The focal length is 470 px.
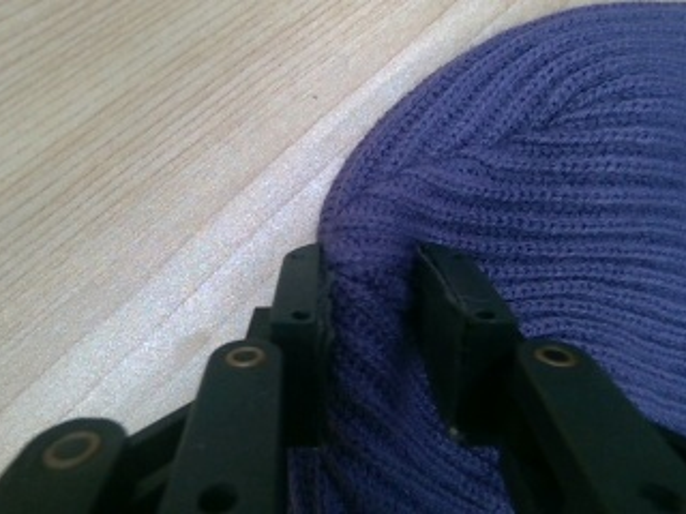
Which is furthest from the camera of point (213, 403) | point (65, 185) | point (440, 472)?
point (65, 185)

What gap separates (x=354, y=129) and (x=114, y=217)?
0.216 ft

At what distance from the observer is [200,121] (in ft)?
0.394

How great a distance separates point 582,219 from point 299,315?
0.223 feet

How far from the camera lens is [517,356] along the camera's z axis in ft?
0.234

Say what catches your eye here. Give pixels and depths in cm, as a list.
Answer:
- purple knit [376,322]: 9.5 cm

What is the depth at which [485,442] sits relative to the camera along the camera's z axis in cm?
8.0

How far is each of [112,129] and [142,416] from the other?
0.239 feet

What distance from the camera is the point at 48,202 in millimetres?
114

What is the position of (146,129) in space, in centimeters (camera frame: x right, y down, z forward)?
(-5.1, -3.3, 11.8)

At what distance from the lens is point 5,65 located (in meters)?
0.116

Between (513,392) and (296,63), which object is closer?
(513,392)

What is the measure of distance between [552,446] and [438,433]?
3.9 cm

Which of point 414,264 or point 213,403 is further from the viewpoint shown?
point 414,264

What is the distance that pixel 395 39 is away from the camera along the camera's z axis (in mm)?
129

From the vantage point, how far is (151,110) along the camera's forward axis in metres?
0.119

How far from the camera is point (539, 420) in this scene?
2.44 inches

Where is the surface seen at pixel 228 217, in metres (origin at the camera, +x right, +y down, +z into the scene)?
(-0.029, -0.010, 0.118)
